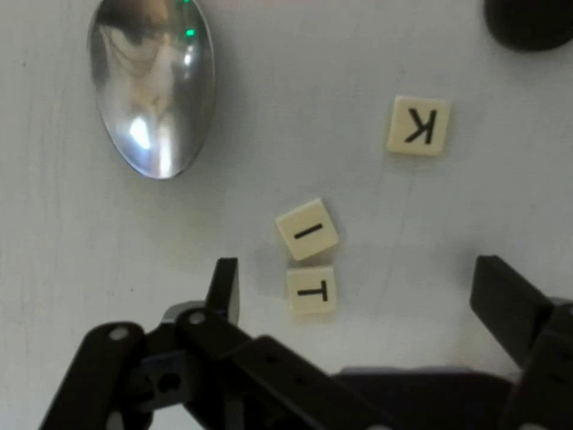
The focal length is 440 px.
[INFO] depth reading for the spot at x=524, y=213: 6.3 in
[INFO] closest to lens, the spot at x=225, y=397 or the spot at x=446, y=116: the spot at x=225, y=397
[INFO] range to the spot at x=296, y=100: 5.9 in
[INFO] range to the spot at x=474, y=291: 6.3 in
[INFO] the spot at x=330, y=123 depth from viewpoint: 6.0 in
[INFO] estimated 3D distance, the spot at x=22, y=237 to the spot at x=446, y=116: 6.5 in
